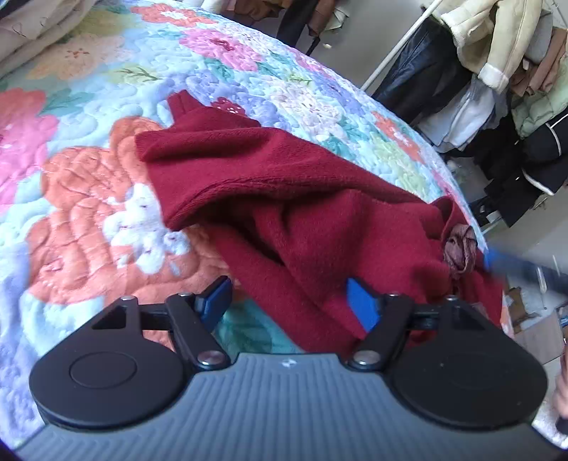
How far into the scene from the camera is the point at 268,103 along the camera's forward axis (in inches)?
12.38

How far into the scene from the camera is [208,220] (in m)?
0.148

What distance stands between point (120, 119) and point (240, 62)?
24.8 centimetres

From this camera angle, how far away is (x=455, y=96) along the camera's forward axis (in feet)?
2.915

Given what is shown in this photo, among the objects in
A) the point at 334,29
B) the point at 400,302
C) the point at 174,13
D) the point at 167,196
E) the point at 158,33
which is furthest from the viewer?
the point at 334,29

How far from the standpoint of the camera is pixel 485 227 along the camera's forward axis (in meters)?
1.592

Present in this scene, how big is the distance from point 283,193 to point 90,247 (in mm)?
114

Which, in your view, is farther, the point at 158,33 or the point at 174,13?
the point at 174,13

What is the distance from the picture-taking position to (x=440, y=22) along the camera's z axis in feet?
2.214

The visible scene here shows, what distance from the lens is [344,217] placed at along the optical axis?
0.463ft

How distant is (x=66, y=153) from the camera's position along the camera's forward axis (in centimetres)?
13.5

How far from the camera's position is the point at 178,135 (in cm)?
15.2

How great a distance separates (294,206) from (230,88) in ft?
0.727

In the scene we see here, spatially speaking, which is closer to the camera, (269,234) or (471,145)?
(269,234)

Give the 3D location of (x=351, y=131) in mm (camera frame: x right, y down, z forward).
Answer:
(107, -147, 416)

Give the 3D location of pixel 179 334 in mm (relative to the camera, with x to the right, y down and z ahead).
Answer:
(-33, 35, 70)

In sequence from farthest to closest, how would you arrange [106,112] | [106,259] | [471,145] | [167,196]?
[471,145], [106,112], [167,196], [106,259]

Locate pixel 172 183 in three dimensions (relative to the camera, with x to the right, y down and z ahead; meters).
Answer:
(-0.066, -0.020, 0.142)

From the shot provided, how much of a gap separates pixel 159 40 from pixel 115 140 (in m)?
0.236

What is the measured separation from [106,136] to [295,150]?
0.473 feet

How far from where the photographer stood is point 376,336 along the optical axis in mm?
68

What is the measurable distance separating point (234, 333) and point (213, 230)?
62 millimetres

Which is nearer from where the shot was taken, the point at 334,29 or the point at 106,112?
the point at 106,112
